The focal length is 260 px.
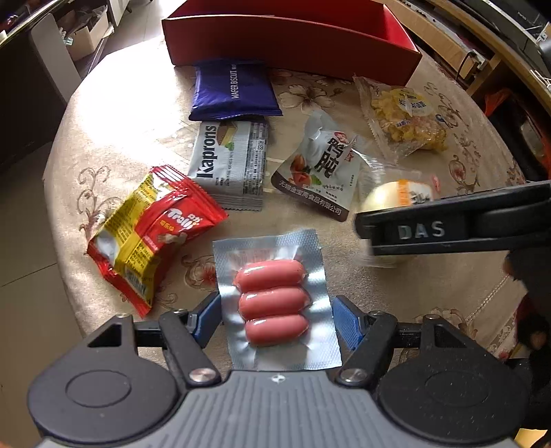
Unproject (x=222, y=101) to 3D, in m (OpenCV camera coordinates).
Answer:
(-0.046, -0.111, 0.185)

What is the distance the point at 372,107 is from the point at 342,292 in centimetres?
17.4

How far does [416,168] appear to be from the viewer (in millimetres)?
220

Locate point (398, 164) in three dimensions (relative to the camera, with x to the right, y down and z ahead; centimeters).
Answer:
(11.4, -7.0, 21.9)

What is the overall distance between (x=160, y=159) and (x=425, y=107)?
0.867ft

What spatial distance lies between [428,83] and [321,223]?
0.295 meters

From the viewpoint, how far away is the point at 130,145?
19.5 centimetres

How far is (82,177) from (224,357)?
20.1 cm

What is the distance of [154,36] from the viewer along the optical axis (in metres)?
0.695

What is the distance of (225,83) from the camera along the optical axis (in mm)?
196

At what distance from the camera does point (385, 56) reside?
204 millimetres

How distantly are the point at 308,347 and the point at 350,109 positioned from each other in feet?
0.736

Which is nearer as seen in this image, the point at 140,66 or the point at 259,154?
the point at 259,154

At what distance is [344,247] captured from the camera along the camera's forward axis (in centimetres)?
18.7

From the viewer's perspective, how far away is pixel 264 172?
0.596ft

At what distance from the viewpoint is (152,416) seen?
0.134 ft

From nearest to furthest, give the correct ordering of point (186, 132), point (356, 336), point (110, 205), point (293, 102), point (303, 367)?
point (356, 336), point (303, 367), point (110, 205), point (186, 132), point (293, 102)

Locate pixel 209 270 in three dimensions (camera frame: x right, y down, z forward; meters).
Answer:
(-0.047, 0.022, 0.171)

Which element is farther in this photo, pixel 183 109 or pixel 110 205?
pixel 183 109

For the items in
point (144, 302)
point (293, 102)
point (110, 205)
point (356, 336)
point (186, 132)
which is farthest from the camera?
point (293, 102)

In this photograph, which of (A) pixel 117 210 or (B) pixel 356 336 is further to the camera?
(A) pixel 117 210

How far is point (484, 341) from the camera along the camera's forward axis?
6.86 inches

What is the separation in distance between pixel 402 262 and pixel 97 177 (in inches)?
10.64
